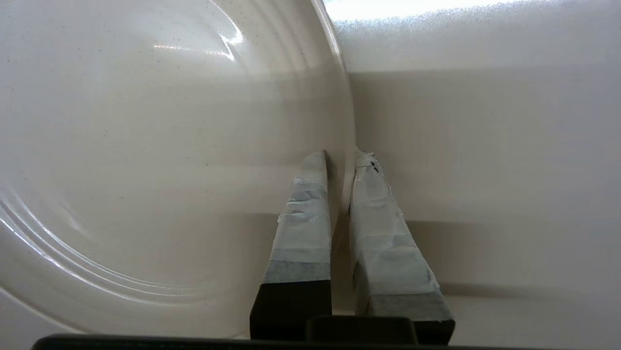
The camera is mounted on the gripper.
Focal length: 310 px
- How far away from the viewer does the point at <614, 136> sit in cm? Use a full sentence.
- Along the camera's viewing axis, the point at <614, 136> is 11.8 cm out.
